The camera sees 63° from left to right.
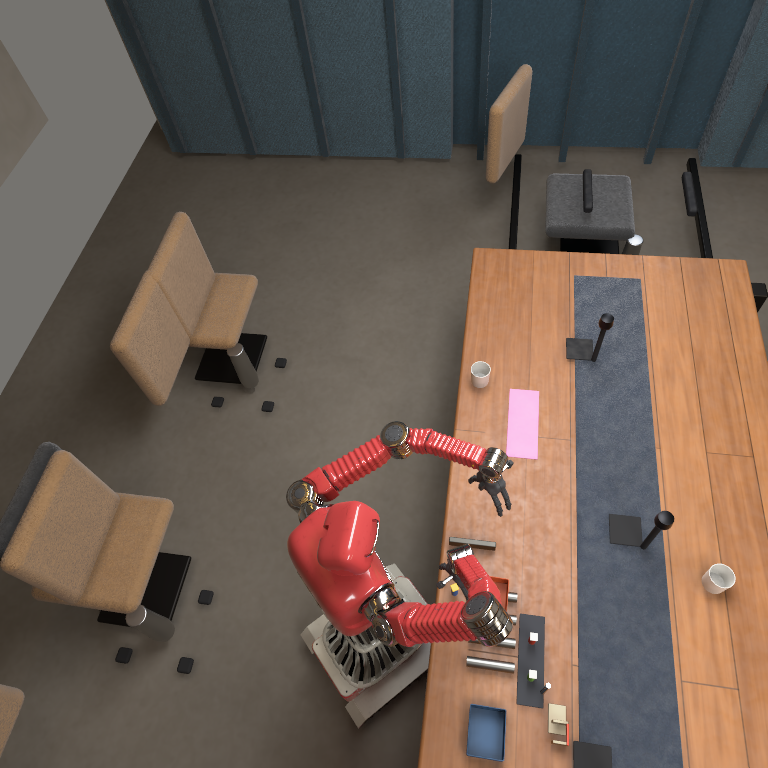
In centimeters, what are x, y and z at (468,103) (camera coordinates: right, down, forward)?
(62.0, -205.9, 456.1)

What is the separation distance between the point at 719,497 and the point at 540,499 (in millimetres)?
690

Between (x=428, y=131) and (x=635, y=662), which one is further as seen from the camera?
(x=428, y=131)

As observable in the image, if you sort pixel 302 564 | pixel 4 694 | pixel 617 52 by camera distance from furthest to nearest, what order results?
pixel 617 52 → pixel 4 694 → pixel 302 564

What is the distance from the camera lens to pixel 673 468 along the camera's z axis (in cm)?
252.2

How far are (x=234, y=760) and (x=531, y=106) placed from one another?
4.427 meters

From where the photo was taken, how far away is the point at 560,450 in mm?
2610

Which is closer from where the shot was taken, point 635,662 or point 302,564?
point 302,564

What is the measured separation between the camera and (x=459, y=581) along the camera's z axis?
192.5 cm

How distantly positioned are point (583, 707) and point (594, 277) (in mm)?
1945

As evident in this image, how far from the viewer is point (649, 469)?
252.1cm

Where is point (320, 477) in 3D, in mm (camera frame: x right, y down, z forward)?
(-203, 299, 1988)

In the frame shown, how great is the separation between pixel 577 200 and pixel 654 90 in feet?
3.949

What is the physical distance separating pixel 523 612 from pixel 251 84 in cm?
402.2

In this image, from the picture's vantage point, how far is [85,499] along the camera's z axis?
2709 mm

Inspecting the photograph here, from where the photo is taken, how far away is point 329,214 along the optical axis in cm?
462.5

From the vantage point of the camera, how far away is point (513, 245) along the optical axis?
3.958 metres

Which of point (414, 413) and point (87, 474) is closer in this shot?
point (87, 474)

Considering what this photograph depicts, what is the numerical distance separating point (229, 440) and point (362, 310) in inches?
47.39

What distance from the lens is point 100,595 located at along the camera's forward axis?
273.3cm

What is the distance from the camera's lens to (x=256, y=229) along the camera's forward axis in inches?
181.37

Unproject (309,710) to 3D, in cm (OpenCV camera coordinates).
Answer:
(-33.9, 148.5, 282.6)

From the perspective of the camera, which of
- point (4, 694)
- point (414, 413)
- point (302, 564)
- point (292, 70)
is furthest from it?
point (292, 70)
